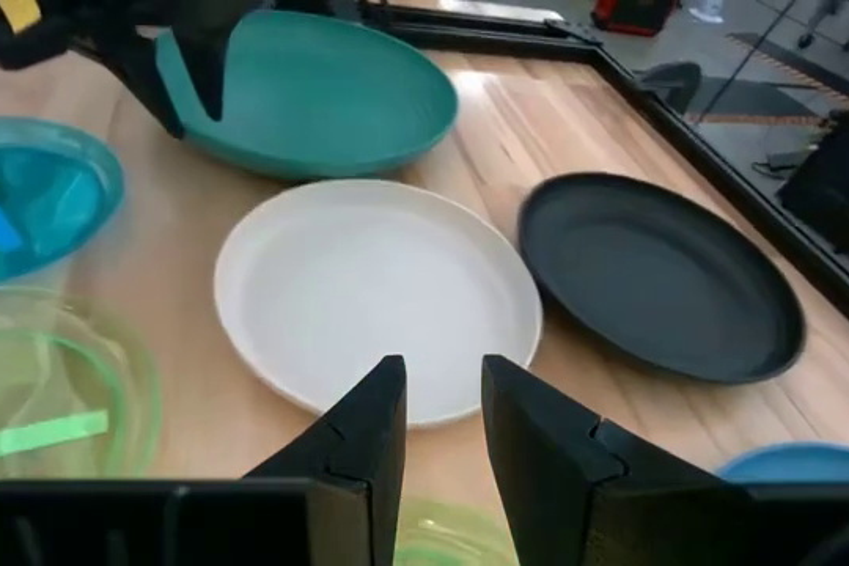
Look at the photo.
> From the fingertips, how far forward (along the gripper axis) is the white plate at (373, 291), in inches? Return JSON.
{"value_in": 7.7}
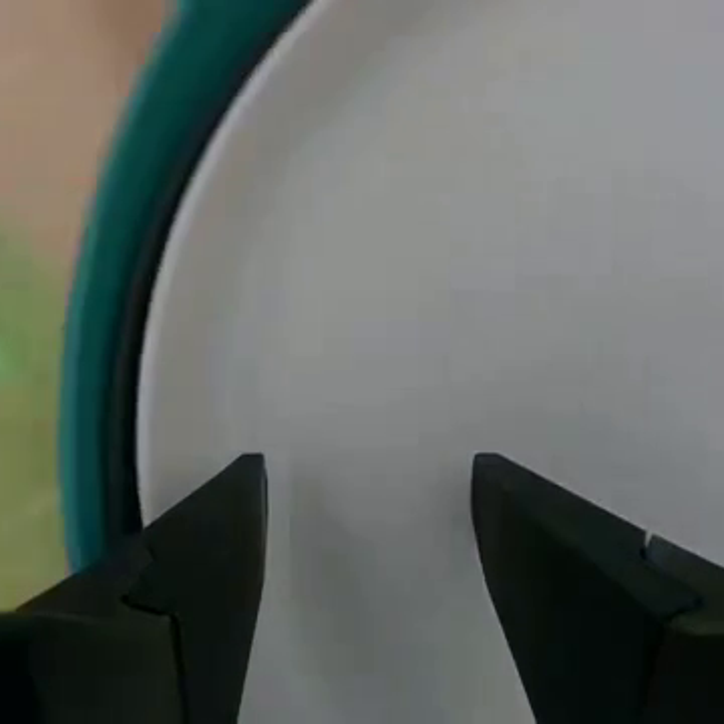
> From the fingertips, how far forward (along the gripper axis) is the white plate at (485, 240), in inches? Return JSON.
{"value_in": 1.1}
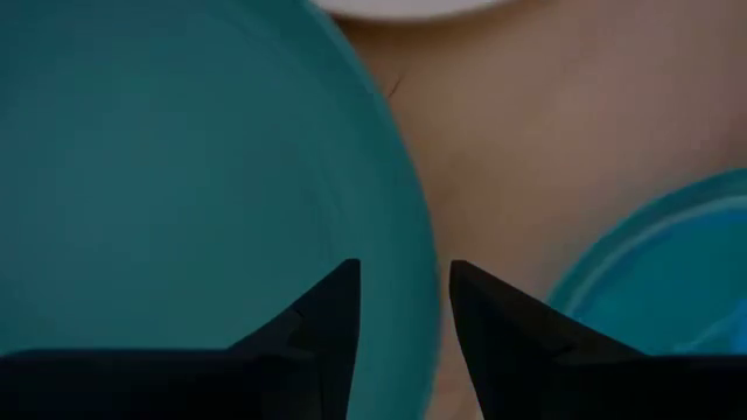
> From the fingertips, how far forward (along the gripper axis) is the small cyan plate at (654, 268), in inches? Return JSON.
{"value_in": 0.8}
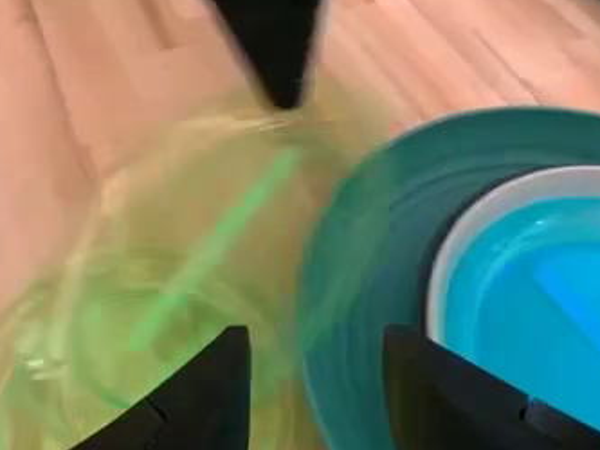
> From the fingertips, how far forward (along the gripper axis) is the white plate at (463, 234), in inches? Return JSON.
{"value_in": 6.2}
